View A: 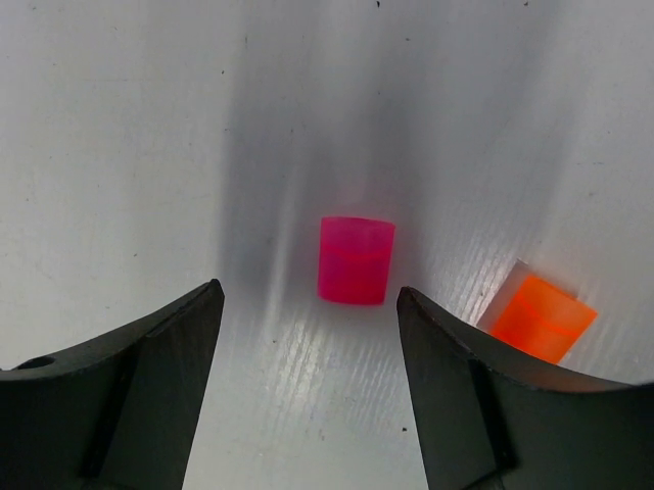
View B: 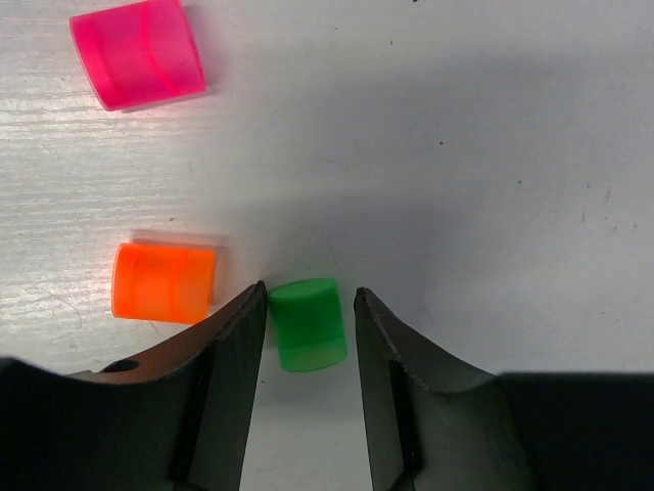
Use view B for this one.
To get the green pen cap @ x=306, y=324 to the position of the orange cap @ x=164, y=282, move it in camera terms 1.9 inches left, 0.7 inches up and 0.6 inches back.
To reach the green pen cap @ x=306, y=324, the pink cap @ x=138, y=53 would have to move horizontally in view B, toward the right.
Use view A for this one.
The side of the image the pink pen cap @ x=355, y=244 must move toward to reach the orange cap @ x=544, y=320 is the right.
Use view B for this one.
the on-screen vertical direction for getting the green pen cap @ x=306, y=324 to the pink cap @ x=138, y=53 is up
